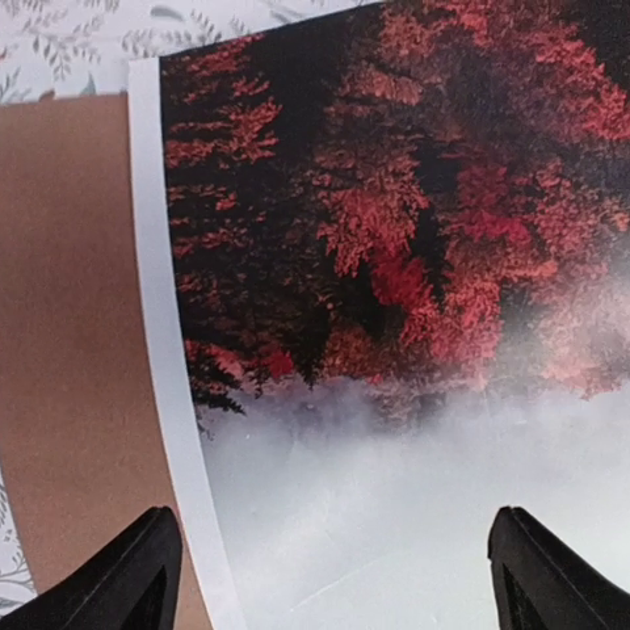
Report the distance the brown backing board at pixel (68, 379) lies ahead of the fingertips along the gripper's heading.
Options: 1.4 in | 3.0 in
3.0 in

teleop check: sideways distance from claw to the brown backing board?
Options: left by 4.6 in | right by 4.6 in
left by 4.6 in

